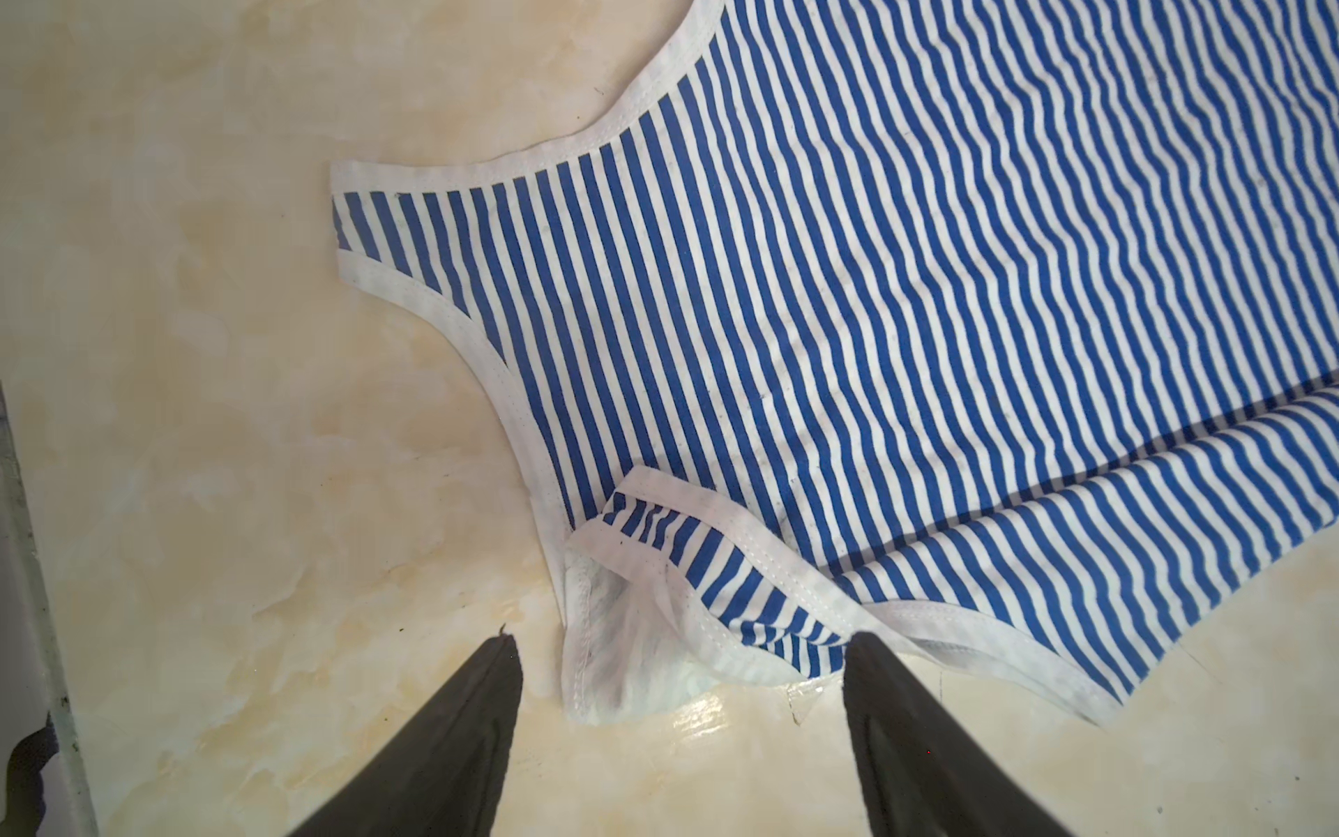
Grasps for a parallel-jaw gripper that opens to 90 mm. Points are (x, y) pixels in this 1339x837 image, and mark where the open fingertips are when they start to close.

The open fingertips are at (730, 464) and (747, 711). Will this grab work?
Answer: Yes

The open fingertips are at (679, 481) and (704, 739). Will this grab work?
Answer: No

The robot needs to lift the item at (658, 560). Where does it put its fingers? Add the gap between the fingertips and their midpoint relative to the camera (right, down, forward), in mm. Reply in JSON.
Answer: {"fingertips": [[716, 454], [735, 709]], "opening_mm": 88, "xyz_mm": [19, 63, 176]}

